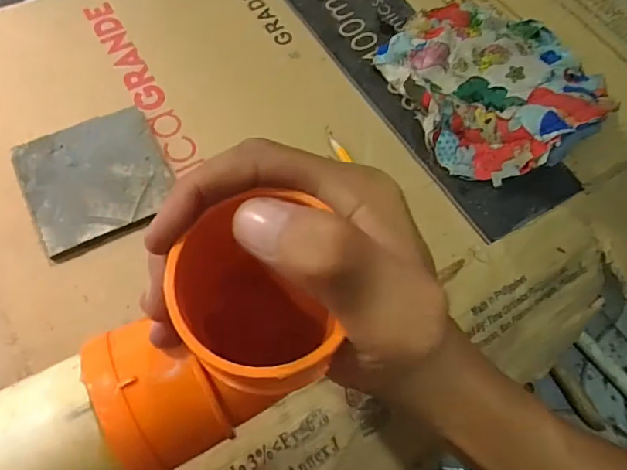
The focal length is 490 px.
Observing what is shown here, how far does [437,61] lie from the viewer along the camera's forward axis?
0.394 meters

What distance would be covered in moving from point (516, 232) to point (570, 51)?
17.7cm

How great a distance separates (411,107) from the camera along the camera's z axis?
1.335 feet

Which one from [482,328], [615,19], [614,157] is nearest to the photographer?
[482,328]

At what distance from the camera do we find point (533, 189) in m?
0.376

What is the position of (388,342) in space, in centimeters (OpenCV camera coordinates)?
(2.1, 3.1, 14.0)

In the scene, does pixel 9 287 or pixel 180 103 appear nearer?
pixel 9 287

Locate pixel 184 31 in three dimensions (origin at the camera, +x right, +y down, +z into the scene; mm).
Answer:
(-118, -186, 440)

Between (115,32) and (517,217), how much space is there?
0.375 meters

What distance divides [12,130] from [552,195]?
42.1 cm

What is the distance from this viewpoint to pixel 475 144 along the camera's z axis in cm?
38.2

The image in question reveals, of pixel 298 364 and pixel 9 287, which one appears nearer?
pixel 298 364

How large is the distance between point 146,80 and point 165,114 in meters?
0.041

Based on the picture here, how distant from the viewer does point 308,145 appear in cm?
39.0

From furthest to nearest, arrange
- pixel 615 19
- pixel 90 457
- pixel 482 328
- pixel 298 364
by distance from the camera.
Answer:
1. pixel 615 19
2. pixel 482 328
3. pixel 90 457
4. pixel 298 364

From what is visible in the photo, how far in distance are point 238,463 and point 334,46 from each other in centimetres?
34.3

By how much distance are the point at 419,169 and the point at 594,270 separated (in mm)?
160

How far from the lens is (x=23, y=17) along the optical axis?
430mm

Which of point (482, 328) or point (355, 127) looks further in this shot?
point (355, 127)

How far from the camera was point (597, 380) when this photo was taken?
26.41 inches

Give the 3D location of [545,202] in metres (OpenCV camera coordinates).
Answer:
(0.175, -0.025, 0.376)

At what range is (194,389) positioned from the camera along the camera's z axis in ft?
0.589

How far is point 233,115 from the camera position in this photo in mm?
405
